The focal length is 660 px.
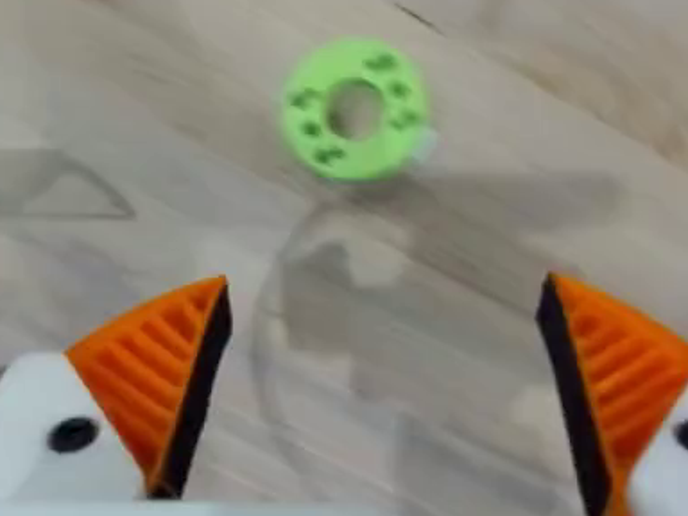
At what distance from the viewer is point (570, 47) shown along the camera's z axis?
0.415m

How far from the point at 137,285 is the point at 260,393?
108 millimetres

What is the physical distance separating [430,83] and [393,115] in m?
0.040

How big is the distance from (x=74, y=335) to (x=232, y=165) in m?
0.154

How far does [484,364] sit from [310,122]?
0.193 meters

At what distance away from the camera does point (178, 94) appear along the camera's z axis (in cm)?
42.5

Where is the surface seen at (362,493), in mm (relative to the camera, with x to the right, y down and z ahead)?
(13, 159, 441)

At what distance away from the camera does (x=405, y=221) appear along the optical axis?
0.426 meters

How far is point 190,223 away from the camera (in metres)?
0.431

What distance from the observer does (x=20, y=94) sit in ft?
1.402

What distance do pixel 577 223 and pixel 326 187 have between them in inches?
6.50

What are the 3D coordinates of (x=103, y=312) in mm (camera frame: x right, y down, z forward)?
(-158, 36, 437)

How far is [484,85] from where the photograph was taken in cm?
41.8

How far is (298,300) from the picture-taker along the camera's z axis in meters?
0.432

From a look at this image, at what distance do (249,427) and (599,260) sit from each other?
25.6cm

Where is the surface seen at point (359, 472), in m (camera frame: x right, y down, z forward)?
(0.010, 0.144, 0.440)

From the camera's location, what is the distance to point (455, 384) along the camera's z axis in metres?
0.433

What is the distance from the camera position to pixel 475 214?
424mm
